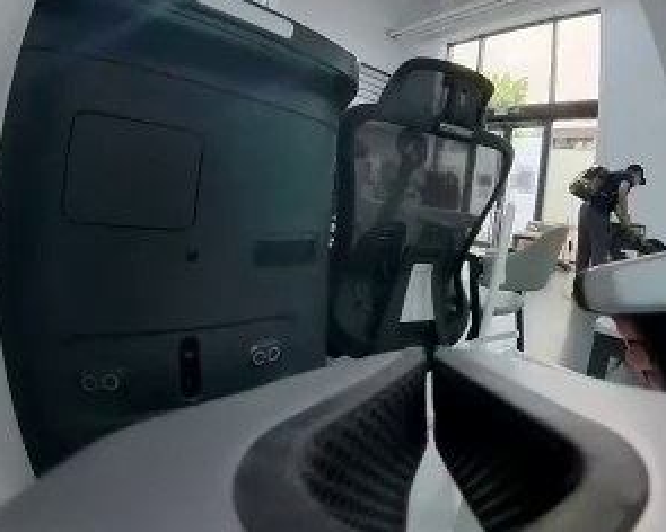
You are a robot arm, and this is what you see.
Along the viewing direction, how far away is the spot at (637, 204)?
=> 3.14 metres
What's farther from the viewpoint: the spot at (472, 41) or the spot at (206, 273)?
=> The spot at (472, 41)
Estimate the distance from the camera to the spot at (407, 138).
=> 0.72 metres
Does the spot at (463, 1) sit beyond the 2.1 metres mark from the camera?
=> Yes
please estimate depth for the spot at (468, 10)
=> 4.10 metres
